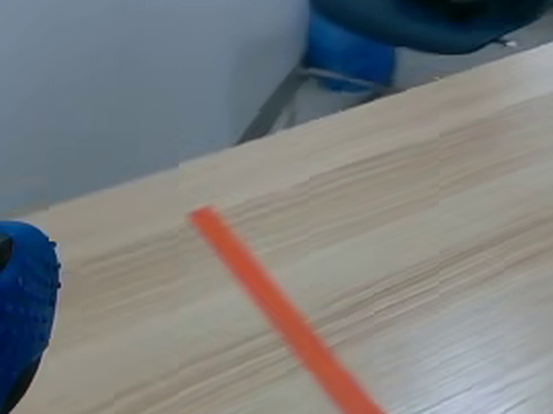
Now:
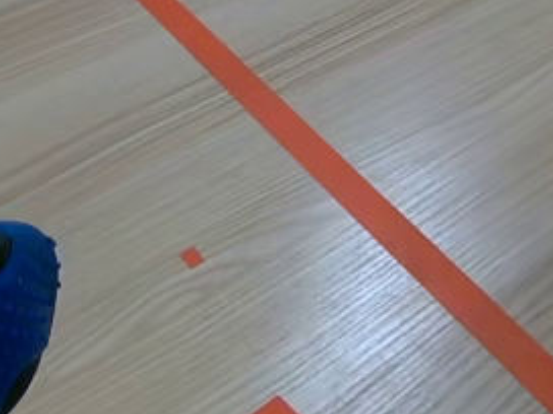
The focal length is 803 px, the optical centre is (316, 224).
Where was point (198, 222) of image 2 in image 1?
out of view
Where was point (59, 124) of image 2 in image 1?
[139, 367]
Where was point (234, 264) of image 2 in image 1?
out of view
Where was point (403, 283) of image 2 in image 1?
out of view
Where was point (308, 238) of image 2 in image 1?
out of view
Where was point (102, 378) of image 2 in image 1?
out of view
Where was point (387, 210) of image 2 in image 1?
out of view
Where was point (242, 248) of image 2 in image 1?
out of view
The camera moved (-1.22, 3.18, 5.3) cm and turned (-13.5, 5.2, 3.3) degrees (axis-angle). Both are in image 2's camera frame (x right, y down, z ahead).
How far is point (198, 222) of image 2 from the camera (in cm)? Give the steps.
Same point in image 1: out of view, so can't triangulate
Estimated depth ≈ 37.3 cm
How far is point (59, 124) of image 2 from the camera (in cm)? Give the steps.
Same point in image 1: (139, 367)
Lens distortion: small
Without the rotation = (139, 367) rotated by (13.5, -5.2, -3.3) degrees = (67, 189)
Parallax in y = 189 - 124 = 65 px
Pixels from centre = 189 - 224 = -35 px
Depth = (focal length · move down - pixels from centre · move ahead) / parallax = (803 · 3.18 - (-35) · 5.3) / 65 = (2553.54 - (-185.5)) / 65 = 2739.04 / 65 = 42.1 cm
